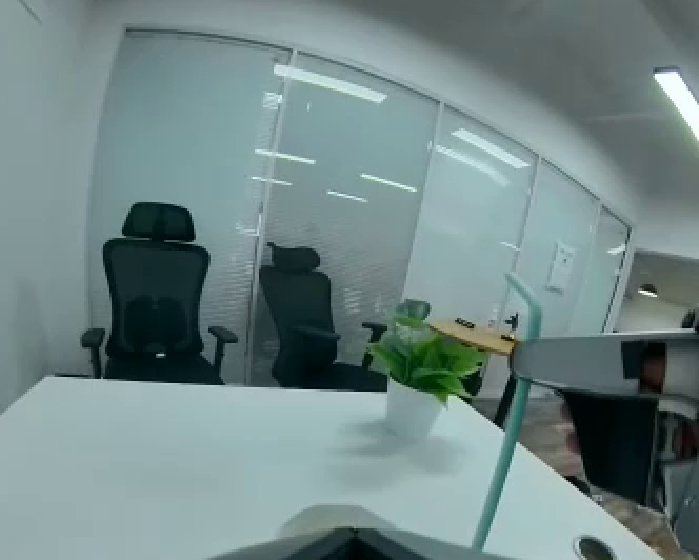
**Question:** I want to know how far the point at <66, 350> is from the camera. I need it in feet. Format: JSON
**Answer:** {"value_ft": 5.2}

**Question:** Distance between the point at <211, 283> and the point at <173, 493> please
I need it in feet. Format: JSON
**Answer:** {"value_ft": 6.1}

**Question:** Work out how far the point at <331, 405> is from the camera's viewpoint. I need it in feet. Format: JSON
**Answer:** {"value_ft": 1.8}

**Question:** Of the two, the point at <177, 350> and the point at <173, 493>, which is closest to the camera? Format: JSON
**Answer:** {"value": "point at <173, 493>"}

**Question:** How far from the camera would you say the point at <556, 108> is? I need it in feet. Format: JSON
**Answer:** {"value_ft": 8.5}

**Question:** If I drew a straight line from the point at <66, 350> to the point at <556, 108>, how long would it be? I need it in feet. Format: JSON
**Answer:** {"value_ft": 14.0}

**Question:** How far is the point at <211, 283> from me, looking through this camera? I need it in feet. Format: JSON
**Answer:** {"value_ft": 6.4}

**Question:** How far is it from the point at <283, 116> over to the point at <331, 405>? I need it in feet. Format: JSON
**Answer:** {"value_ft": 6.5}

